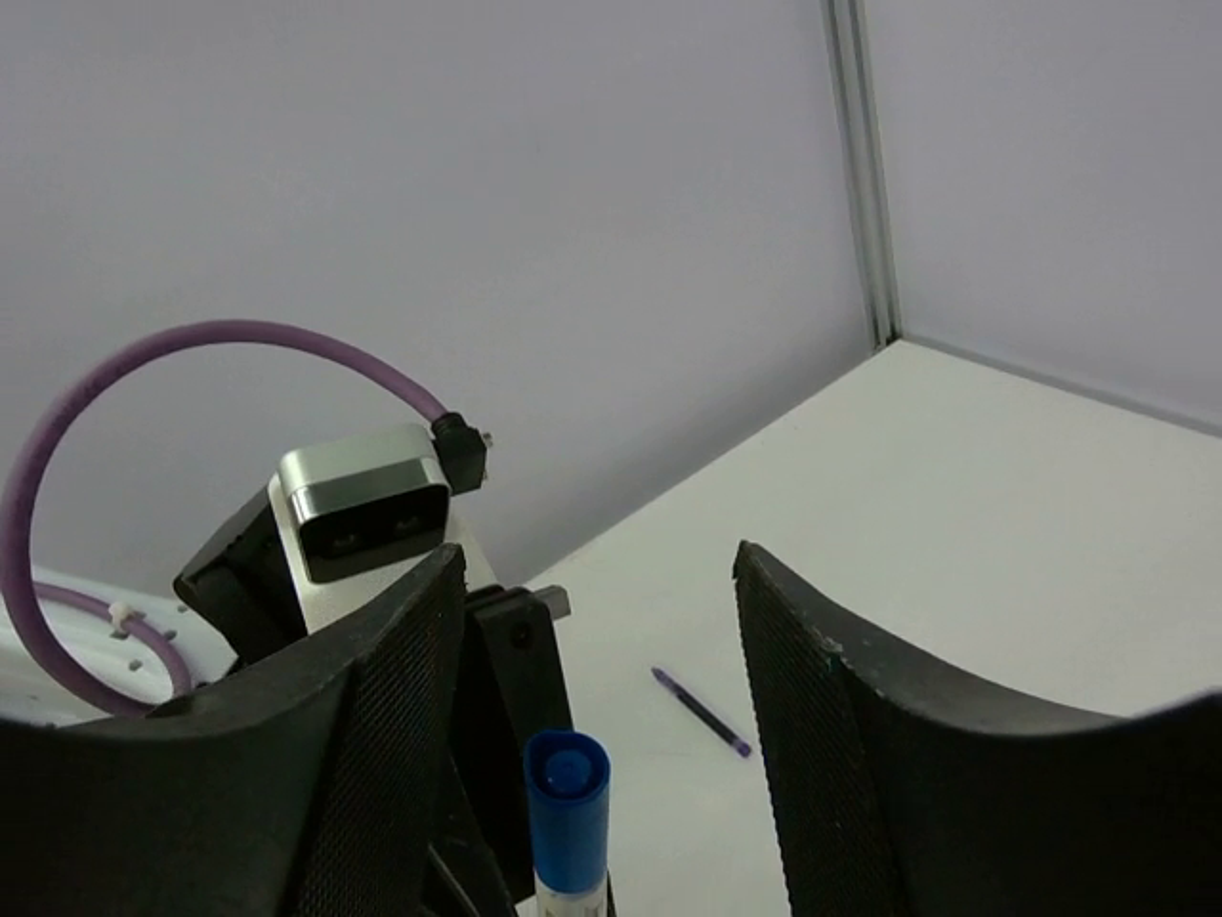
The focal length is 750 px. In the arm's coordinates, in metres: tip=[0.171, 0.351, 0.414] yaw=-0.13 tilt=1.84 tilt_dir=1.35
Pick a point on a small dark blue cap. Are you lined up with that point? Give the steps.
Small dark blue cap: pixel (566, 763)
Spot straight below the gripper: below the image
Offset right in the image ≈ -0.012 m
Offset up in the image ≈ -0.030 m, after correcting for the viewing angle (in raw pixels, the point is above the landing spot)
Image right, in the arm's axes = (cos(yaw), sin(yaw)) = (cos(-0.13), sin(-0.13)) = (0.992, -0.130)
Image up, in the arm's axes = (-sin(yaw), cos(yaw)) = (0.130, 0.992)
Move = offset right × image right + offset up × image up = -0.012 × (0.992, -0.130) + (-0.030) × (0.130, 0.992) = (-0.016, -0.028) m
New position = tip + move = (0.171, 0.351) + (-0.016, -0.028) = (0.155, 0.323) m
Length of the move = √((-0.016)² + (-0.028)²) = 0.032 m
Lined up (within 0.02 m)? 0.032 ≥ 0.02, so no
